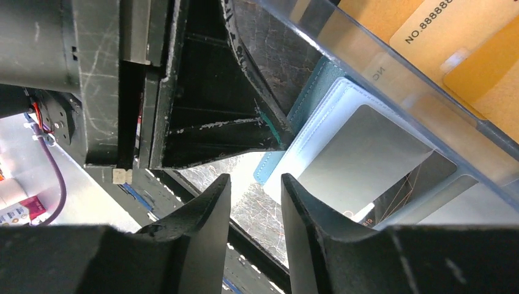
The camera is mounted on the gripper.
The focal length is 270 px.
Operator: Should a hand pushing the whitish card at (367,159) toward the gripper rest on its right side, camera's view? Answer in JSON.
Robot: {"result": "yes"}
Operator: If you swept your eyes down from the top edge of the picture, which of the orange-gold cards at (440,43) or the whitish card at (367,159) would you come to first? Answer in JSON.
Robot: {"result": "the orange-gold cards"}
Operator: If the whitish card at (367,159) were nudged away from the picture's centre line, which way would it travel, right or left? Answer in JSON.
Robot: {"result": "right"}
Operator: In image coordinates where y increases downward, which object has the bigger y value: the whitish card at (367,159) or the orange-gold cards at (440,43)? Answer in JSON.
Robot: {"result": "the whitish card"}
